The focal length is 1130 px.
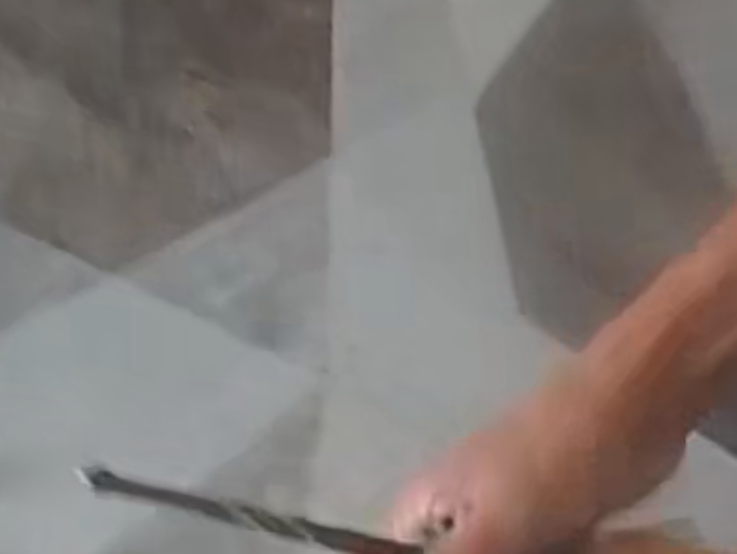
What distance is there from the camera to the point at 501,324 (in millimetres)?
568

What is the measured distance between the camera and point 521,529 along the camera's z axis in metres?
0.371

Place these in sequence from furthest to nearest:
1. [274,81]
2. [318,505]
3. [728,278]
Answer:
1. [274,81]
2. [318,505]
3. [728,278]

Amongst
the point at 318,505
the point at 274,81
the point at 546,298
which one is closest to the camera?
the point at 318,505

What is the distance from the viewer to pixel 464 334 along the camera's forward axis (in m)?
0.565

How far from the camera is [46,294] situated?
564mm

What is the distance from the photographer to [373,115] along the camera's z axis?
24.87 inches

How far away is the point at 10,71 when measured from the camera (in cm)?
61.3

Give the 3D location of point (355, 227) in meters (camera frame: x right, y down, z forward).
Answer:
(-0.007, -0.026, 0.591)

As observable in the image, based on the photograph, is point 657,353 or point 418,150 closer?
point 657,353

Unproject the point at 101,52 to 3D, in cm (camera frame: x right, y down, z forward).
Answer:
(-14.6, -12.3, 62.1)

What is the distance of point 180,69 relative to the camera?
629mm

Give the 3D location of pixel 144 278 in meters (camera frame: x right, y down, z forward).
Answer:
(-0.112, 0.001, 0.566)

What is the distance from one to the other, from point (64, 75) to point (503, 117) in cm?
23.9

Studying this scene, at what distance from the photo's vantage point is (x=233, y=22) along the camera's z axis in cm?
64.3

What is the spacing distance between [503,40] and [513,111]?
0.052 meters

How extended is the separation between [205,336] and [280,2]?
0.691 ft

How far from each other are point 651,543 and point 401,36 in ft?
1.113

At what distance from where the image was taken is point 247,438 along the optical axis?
543 millimetres

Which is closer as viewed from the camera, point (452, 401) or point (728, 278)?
point (728, 278)

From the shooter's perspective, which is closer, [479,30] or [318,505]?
[318,505]

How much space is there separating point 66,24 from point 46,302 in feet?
0.536

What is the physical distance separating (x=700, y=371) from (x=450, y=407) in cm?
17.6
